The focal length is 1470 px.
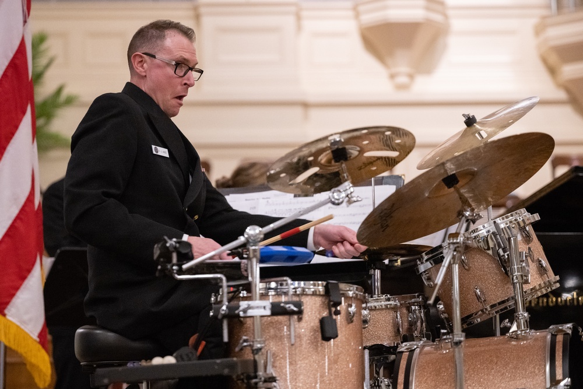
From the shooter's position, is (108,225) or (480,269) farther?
(480,269)

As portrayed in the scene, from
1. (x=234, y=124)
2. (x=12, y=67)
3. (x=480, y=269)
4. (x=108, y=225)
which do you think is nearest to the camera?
(x=108, y=225)

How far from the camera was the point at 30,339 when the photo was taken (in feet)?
23.7

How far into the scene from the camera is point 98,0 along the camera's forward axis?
514 inches

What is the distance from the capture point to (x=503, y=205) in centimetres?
1059

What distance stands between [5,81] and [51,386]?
4.18m

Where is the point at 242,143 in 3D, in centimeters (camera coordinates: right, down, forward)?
(-42, -44, 1252)

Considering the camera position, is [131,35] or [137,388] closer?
[137,388]

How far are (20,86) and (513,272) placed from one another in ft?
10.6

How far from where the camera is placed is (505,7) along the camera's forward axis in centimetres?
1333

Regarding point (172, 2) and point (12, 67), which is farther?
point (172, 2)

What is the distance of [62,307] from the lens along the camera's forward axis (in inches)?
330

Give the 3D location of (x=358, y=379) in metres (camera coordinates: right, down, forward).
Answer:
(0.23, 0.62, 4.93)

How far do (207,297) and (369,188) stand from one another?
2.52 meters

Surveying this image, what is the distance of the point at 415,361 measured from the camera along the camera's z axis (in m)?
5.27

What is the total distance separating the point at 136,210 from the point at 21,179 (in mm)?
2357

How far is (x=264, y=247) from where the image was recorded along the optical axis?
4551 millimetres

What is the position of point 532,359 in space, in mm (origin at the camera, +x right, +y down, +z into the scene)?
(829, 568, 5051)

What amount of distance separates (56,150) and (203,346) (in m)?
8.27

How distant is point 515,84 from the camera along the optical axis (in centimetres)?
1309

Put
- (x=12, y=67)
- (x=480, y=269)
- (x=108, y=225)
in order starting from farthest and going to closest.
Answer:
(x=12, y=67) > (x=480, y=269) > (x=108, y=225)

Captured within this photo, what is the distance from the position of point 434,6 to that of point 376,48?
0.68 metres

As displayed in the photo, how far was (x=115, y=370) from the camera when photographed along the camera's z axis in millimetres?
4133
